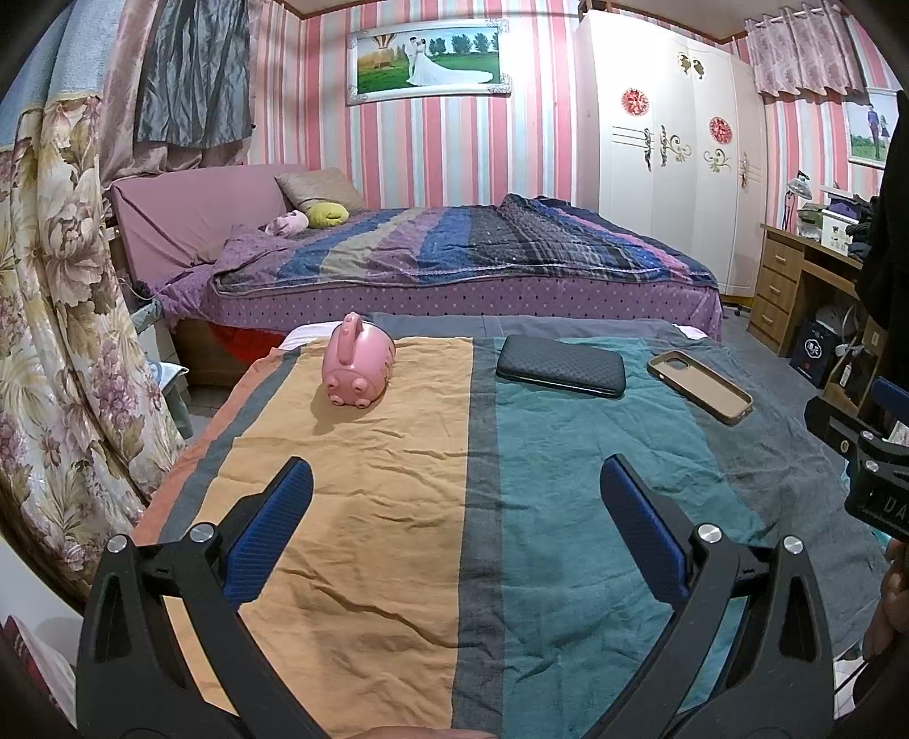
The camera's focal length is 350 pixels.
Input: Identify the one closer to the camera: the bed located at (455,250) or the black textured case located at (561,373).
Output: the black textured case
Input: Identify the one closer to the camera: the tan phone case located at (700,387) or the striped cloth located at (398,455).
Output: the striped cloth
Input: For this image, determine the depth of the pink piggy bank located at (358,364).
Output: 13.4 inches
Input: Would you mind estimating how wide the pink piggy bank located at (358,364) is?
Output: 2.9 inches
